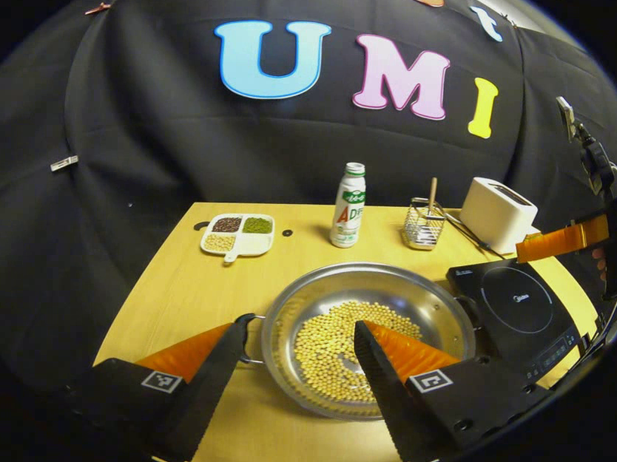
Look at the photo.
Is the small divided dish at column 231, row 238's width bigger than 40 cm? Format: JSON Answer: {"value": false}
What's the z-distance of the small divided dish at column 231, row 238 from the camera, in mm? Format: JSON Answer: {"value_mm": 497}
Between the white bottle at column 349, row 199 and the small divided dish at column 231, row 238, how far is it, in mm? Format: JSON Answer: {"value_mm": 265}
